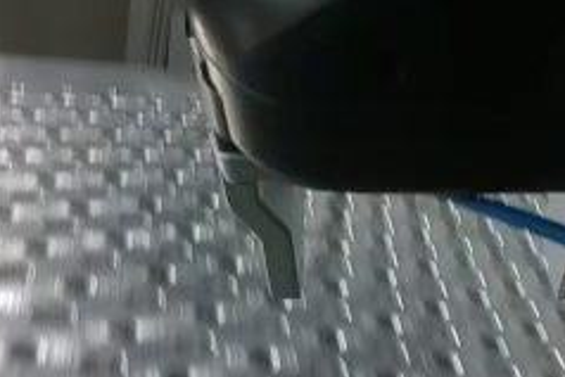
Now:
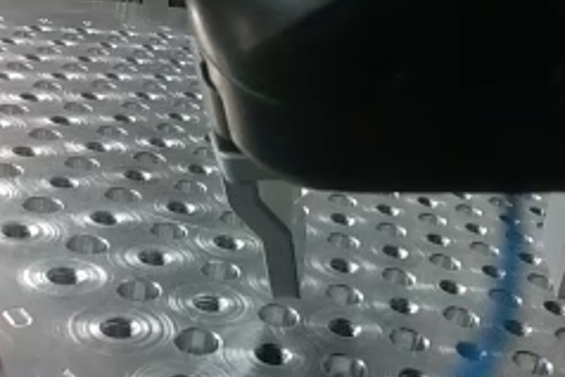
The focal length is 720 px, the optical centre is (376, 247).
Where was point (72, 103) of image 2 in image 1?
[93, 182]
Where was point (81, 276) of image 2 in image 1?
out of view
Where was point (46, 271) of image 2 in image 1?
out of view
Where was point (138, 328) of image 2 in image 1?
out of view
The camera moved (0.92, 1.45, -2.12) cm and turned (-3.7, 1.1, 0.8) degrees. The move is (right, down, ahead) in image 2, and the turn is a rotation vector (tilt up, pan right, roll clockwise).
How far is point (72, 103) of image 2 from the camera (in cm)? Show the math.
Match in image 1: (93, 182)
Lens distortion: small
Without the rotation = (93, 182) rotated by (3.7, -1.1, -0.8) degrees = (73, 138)
Disparity in y = 138 − 103 = 35 px
Pixels from centre = 138 − 247 = -109 px
Depth = (focal length × move down − pixels from centre × move ahead) / disparity = (720 × 1.45 − (-109) × (-2.12)) / 35 = (1044 − 231.08) / 35 = 812.92 / 35 = 23.2 cm
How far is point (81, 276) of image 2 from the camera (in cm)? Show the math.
Match in image 1: out of view, so can't triangulate
Depth ≈ 14.5 cm
